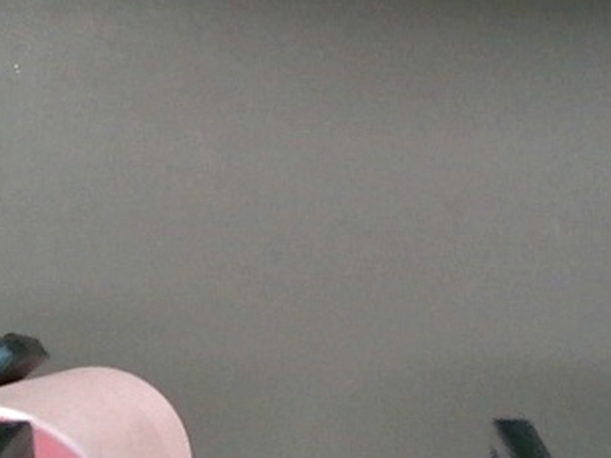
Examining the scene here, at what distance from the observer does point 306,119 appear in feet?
1.744

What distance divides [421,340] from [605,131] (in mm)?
188

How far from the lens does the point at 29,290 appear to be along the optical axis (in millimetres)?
560

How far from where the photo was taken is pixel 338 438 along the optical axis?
21.82 inches

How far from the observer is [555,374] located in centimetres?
53.8

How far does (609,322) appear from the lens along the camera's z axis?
53.1cm

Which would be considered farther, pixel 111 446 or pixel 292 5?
pixel 292 5

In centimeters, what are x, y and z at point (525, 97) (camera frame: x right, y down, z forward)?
(14.8, -8.9, 51.9)

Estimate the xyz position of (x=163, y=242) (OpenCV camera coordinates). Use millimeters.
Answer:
(-99, 9, 549)

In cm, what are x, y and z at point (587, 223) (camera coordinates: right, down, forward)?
(19.0, -0.4, 52.5)

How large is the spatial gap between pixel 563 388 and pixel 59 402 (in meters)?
0.413

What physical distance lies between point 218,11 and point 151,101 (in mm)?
78

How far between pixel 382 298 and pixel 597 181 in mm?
165

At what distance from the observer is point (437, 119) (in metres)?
0.525

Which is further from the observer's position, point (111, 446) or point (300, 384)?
point (300, 384)

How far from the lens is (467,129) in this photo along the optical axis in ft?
1.719

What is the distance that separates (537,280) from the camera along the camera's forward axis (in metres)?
0.532

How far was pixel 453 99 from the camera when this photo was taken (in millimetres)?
523

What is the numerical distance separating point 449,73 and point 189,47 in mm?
179

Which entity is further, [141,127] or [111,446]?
[141,127]

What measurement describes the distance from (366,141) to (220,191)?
107 millimetres
